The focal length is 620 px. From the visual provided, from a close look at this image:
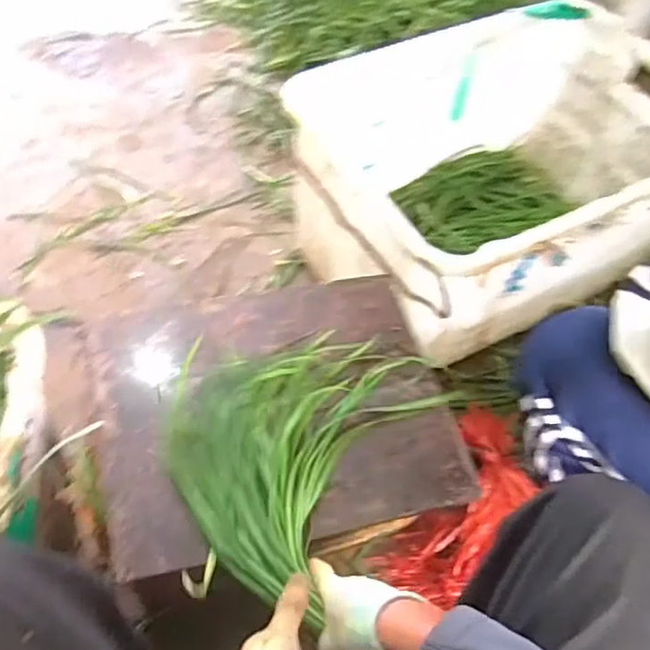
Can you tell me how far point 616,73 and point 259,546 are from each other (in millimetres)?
1084

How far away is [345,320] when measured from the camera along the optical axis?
898 mm

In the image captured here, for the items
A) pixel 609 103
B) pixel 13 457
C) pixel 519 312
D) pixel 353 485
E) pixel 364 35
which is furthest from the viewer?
pixel 364 35

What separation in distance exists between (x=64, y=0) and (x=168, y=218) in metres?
0.893

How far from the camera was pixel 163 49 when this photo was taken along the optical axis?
174.4 centimetres

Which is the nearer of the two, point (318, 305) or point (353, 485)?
point (353, 485)

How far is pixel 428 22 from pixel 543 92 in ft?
1.308

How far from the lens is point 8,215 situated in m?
1.335

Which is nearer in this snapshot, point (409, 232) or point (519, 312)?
point (409, 232)

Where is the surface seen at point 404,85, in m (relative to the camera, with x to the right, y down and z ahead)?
(0.144, -0.436, 1.237)

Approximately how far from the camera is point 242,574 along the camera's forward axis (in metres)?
0.638

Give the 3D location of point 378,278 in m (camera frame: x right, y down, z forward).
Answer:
(0.080, -0.065, 0.977)

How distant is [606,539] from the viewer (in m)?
0.517

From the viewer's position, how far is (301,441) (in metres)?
0.761

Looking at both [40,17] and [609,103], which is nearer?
[609,103]

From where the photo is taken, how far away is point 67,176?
1.411m

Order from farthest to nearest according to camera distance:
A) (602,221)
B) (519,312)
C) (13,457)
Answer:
1. (519,312)
2. (602,221)
3. (13,457)

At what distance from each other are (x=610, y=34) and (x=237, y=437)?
1015 mm

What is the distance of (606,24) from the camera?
1.221 m

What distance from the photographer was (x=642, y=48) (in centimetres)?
118.8

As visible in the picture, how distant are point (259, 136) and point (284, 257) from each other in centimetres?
37.4

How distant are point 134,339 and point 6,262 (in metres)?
0.571

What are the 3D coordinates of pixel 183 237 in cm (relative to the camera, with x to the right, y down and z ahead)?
(-30.5, -17.9, 134.9)
